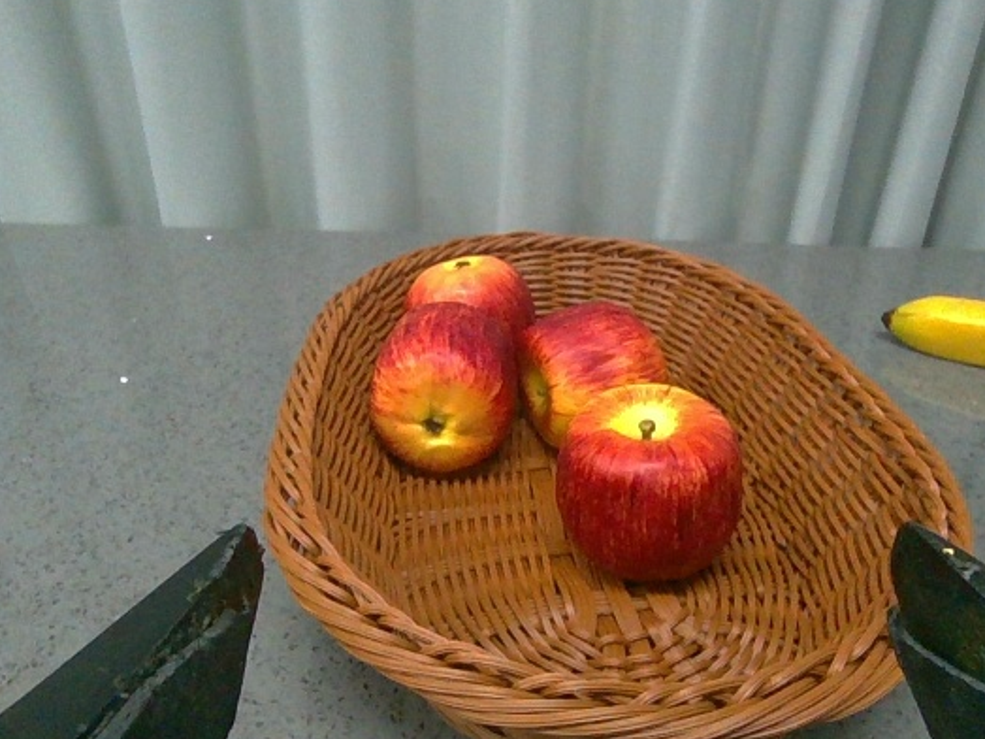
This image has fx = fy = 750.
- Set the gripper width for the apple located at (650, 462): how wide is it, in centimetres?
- Somewhere near 6 centimetres.
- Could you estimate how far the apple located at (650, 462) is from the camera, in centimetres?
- 25 centimetres or so.
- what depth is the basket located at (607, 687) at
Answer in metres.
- Close to 0.18 metres.
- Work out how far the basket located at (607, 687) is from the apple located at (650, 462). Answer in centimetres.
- Roughly 9 centimetres.
